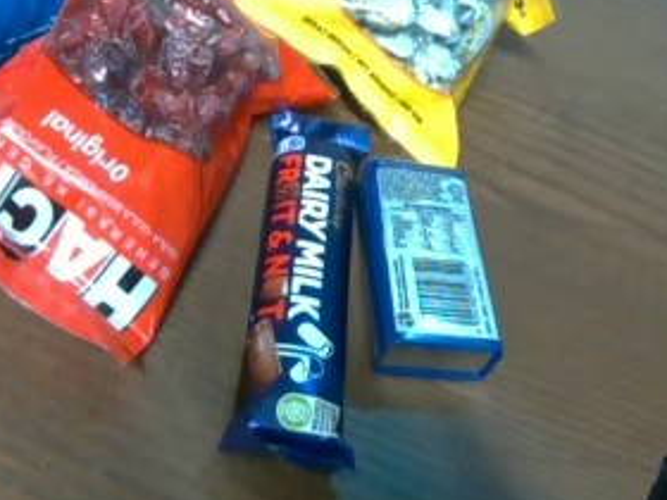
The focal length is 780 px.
distance camera to the point at (x=241, y=477)	8.8 inches
the point at (x=101, y=239) distance from viewpoint	9.2 inches
the point at (x=339, y=470) range from camera	9.2 inches
the point at (x=163, y=198) range from camera	9.6 inches
farther of the point at (x=346, y=382) and the point at (x=568, y=15)	the point at (x=568, y=15)
estimated 3D distance, the point at (x=101, y=239) to the point at (x=346, y=382)	3.5 inches
lens-to-point at (x=634, y=360) distance	11.3 inches
the point at (x=339, y=470) distance from the point at (x=241, y=477)	1.2 inches
